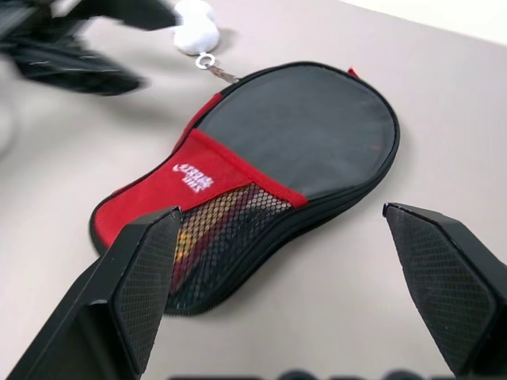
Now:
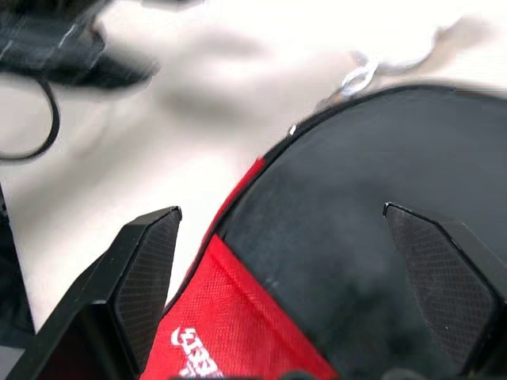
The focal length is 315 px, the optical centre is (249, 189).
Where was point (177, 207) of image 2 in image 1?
on the gripper
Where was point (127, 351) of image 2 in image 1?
on the gripper
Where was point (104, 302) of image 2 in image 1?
on the gripper
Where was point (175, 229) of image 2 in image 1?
on the gripper
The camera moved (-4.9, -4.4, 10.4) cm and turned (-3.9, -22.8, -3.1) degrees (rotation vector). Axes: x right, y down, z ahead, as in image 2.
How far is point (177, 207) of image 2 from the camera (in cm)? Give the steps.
Match in image 1: it moves with the camera, so can't triangulate
Depth ≈ 10.8 cm
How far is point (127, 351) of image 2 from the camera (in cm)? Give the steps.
Match in image 1: it moves with the camera, so can't triangulate
Depth ≈ 6.5 cm
